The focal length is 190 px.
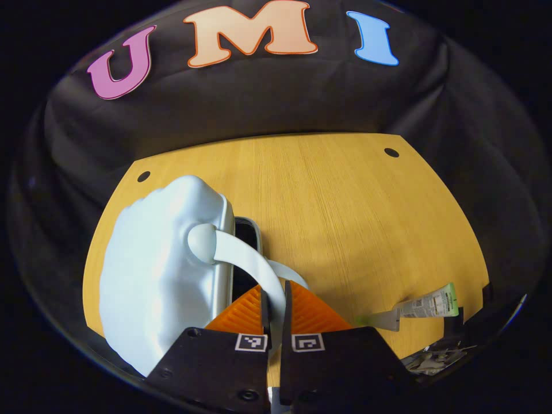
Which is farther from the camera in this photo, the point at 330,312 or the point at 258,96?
the point at 258,96

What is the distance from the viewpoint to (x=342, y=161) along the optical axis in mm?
502

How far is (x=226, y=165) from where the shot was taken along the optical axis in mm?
510

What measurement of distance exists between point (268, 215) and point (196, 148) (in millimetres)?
409

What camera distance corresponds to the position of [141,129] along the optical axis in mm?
444

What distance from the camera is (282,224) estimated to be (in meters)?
0.384

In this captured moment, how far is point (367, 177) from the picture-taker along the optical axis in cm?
46.3

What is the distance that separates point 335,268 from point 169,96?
2.147 ft

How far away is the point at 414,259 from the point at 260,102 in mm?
610

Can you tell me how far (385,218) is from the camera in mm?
383

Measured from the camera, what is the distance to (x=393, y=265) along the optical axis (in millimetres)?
312

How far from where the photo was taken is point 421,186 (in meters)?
0.442

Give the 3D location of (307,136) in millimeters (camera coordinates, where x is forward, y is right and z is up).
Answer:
(577, 105, 272)

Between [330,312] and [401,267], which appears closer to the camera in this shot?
[330,312]

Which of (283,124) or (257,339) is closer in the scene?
(257,339)

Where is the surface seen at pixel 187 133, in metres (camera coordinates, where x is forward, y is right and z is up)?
(0.511, -0.292, 0.274)

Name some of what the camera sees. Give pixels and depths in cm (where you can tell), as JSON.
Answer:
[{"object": "table", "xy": [350, 195], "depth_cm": 42.6}, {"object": "handle", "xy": [252, 264]}, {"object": "case", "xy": [160, 276]}]

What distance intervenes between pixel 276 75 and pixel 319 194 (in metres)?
0.383
